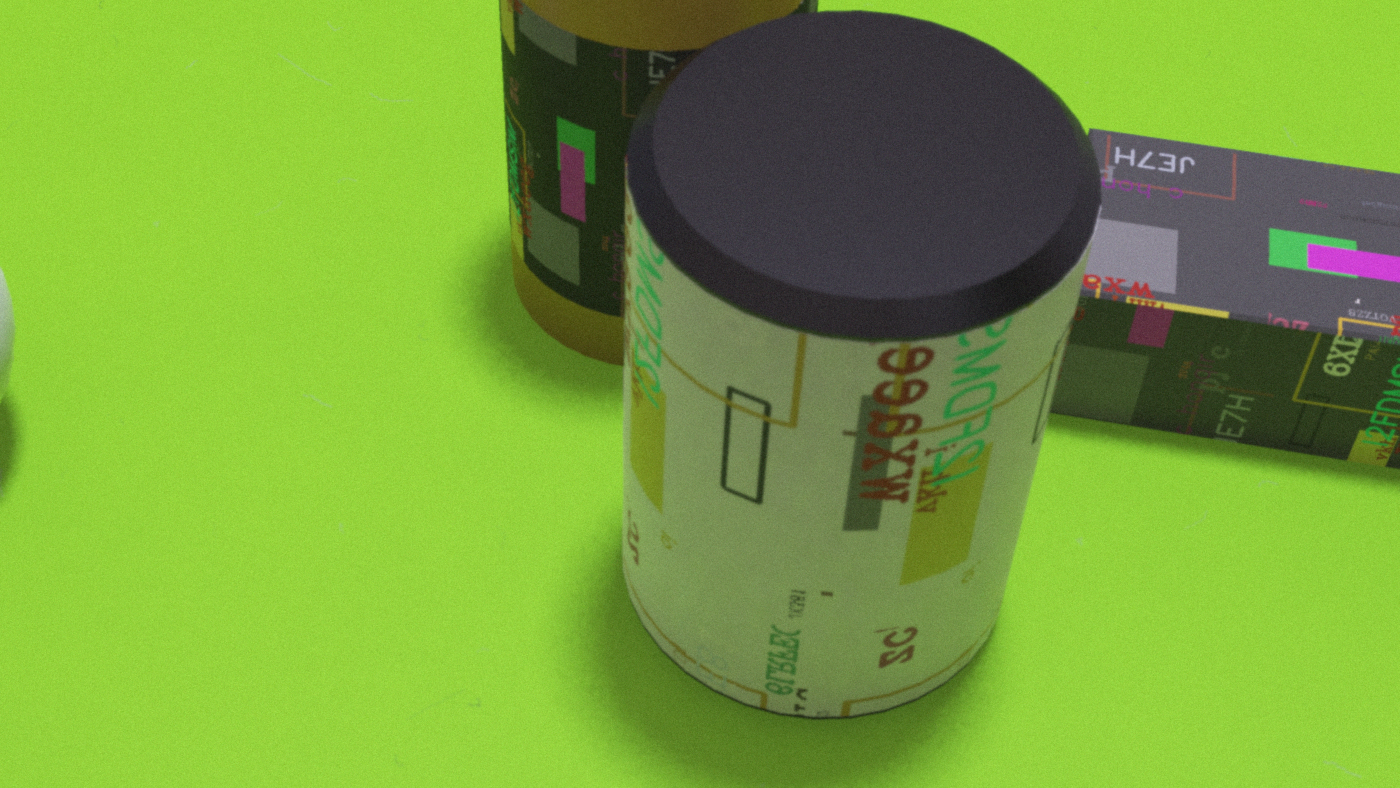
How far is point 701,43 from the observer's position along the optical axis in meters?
0.366

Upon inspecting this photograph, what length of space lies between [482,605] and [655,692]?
0.125 feet

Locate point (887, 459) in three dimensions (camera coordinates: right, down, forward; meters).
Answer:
(0.029, 0.010, 0.315)

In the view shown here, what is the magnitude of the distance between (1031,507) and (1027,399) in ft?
0.302

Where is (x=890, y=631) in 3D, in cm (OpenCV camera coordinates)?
(3.3, 4.1, 35.2)

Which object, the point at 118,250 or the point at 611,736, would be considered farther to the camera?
the point at 118,250

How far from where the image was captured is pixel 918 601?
34.8 cm

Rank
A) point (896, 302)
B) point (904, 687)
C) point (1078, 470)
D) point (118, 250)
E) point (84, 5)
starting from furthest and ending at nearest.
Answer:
1. point (84, 5)
2. point (118, 250)
3. point (1078, 470)
4. point (904, 687)
5. point (896, 302)

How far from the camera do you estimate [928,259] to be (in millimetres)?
299

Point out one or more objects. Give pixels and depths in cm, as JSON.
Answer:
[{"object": "can", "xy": [841, 351], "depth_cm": 29.7}]

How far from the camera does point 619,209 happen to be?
1.302 feet

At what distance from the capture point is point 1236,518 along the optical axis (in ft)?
1.345

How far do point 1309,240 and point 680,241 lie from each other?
0.165 metres

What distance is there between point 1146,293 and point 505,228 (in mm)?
144

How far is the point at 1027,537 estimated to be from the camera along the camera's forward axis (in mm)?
405

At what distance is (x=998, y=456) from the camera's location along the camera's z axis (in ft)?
1.074

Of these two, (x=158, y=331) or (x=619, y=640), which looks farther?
(x=158, y=331)

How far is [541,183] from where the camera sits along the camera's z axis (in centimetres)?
40.4
